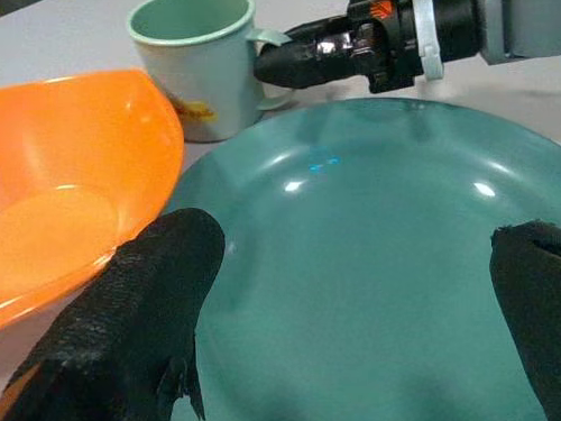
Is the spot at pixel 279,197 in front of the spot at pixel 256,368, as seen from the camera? No
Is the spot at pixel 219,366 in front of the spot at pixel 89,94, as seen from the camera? Yes
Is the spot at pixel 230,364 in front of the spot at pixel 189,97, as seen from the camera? Yes
